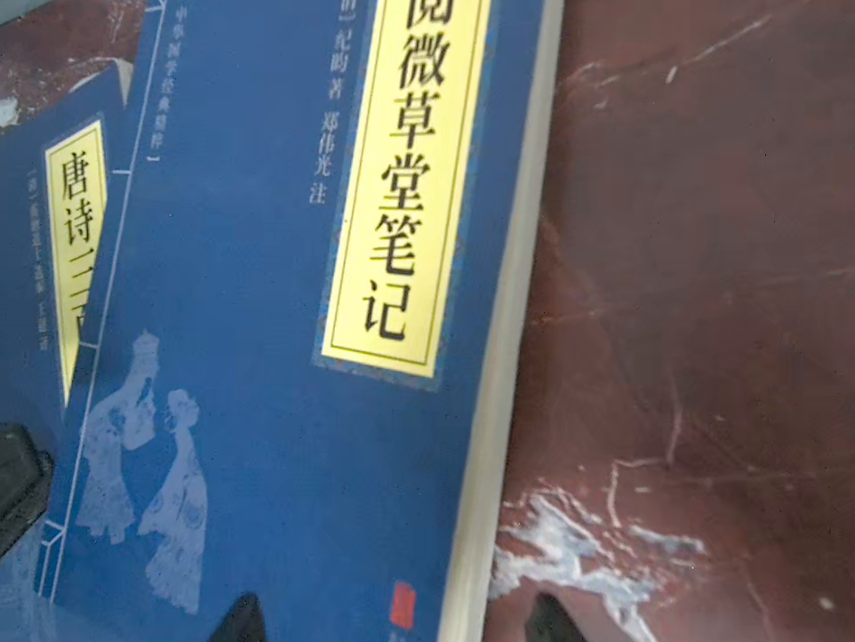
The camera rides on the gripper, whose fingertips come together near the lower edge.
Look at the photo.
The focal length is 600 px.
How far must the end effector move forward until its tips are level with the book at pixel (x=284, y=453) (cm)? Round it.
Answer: Roughly 5 centimeters ahead of the tips.
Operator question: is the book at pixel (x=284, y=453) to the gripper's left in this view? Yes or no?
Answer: yes
